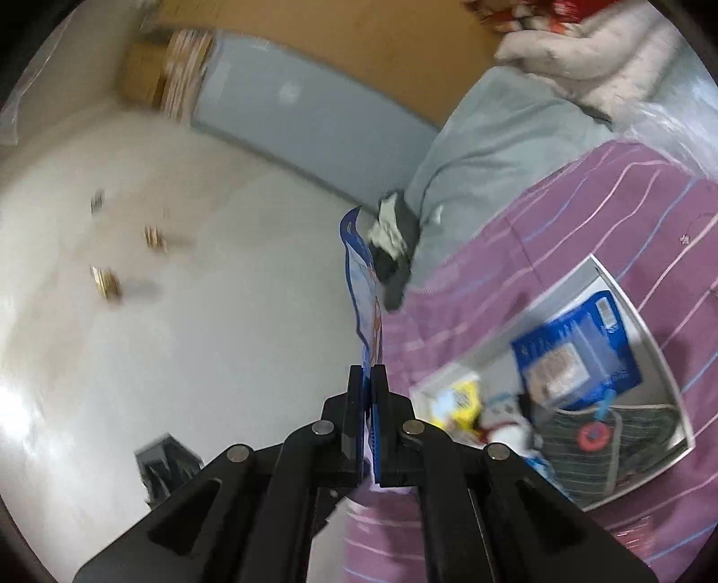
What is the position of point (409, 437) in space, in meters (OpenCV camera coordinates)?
(0.013, 0.042, 0.075)

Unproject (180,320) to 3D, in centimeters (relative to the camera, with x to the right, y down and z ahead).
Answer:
(-38.6, 4.1, 48.0)

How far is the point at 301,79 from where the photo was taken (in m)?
0.702

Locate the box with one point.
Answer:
(649, 345)

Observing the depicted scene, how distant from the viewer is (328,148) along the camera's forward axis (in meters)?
0.896

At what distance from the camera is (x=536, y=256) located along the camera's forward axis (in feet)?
0.914

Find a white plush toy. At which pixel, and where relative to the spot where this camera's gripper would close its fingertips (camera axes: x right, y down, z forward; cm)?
(507, 433), offset (12.0, 7.7, 6.4)

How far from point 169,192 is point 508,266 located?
865mm

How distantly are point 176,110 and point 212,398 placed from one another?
1.194 m

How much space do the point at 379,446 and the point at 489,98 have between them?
2.507ft

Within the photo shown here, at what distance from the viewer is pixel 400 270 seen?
0.765 meters

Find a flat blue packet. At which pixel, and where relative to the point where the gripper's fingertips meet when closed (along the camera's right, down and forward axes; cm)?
(364,296), offset (-0.2, -3.9, 0.4)

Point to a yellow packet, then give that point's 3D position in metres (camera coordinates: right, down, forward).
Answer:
[462,404], at (0.108, 0.115, 0.278)

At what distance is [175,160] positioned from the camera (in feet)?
2.252

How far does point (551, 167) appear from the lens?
357mm

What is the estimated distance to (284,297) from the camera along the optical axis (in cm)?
65.8

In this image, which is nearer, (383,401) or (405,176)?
(383,401)

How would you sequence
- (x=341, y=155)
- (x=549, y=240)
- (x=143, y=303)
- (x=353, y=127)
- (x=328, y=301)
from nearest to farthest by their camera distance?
(x=549, y=240), (x=143, y=303), (x=328, y=301), (x=353, y=127), (x=341, y=155)

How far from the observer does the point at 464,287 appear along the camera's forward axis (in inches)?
14.63

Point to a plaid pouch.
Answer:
(588, 457)

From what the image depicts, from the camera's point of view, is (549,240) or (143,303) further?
(143,303)

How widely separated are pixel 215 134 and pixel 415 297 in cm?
107.3
